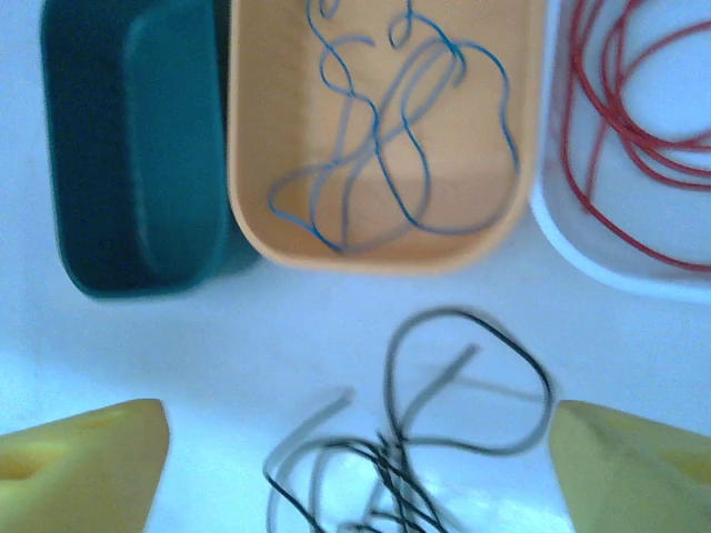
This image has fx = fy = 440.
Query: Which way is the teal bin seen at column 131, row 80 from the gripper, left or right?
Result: left
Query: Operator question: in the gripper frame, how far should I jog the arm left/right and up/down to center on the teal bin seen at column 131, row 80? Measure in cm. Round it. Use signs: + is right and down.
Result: (-19, -5)
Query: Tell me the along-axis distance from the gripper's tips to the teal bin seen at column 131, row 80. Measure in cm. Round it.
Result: 33
